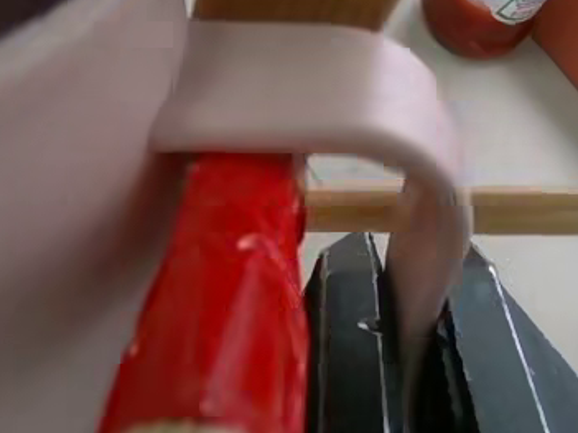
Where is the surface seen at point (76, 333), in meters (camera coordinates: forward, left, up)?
(0.065, 0.021, -0.011)

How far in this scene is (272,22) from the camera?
80mm

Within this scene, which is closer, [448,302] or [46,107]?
[46,107]

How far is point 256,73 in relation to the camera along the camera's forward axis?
0.219 ft

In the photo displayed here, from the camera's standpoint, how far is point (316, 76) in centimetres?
6.7

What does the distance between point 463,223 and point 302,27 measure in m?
0.03

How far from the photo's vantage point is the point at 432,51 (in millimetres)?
314

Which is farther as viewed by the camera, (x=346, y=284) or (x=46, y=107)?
(x=346, y=284)

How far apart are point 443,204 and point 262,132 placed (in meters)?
0.02

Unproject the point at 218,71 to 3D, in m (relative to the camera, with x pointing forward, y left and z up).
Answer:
(0.067, 0.007, 0.015)

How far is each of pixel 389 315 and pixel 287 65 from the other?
2.9 centimetres

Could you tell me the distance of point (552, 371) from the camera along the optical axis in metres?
0.06

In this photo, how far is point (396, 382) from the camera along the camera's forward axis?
0.206 feet

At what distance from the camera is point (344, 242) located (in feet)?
0.27

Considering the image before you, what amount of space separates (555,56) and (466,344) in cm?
30.9

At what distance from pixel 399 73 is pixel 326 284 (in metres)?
0.03

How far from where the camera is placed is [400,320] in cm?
7.1

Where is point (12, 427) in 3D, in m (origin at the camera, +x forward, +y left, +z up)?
(0.064, 0.026, -0.020)

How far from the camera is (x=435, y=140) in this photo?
6.2 cm
